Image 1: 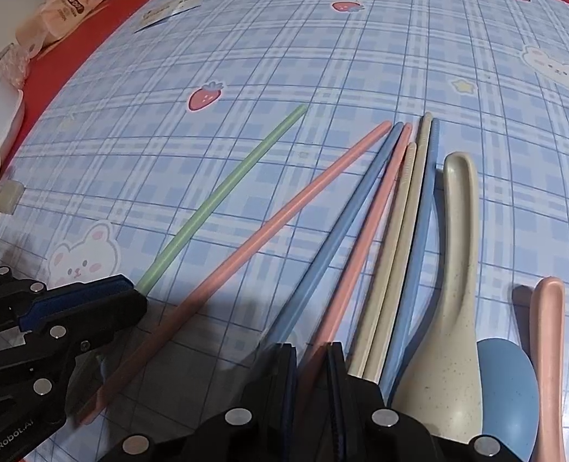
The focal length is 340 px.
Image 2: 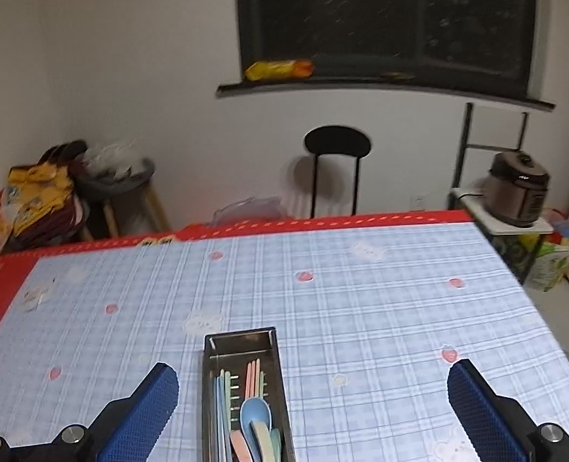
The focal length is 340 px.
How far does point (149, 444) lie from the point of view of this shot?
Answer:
Roughly 3.2 inches.
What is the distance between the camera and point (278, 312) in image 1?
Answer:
Roughly 5.4 inches.
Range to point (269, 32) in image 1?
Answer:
Roughly 9.8 inches.
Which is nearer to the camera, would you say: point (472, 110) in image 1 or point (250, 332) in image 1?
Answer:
Point (250, 332) in image 1.
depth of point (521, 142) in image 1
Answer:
Roughly 6.0 inches.
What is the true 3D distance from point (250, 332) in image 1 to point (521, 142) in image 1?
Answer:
Roughly 7.0 inches.
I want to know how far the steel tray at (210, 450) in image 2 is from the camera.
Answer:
Roughly 11.6 inches.
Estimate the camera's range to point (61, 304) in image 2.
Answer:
Roughly 21.7 inches.
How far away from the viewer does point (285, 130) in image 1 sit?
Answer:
Roughly 7.3 inches.
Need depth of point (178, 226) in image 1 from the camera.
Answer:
Roughly 6.7 inches.
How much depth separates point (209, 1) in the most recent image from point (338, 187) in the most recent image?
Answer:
Roughly 16.4 inches.
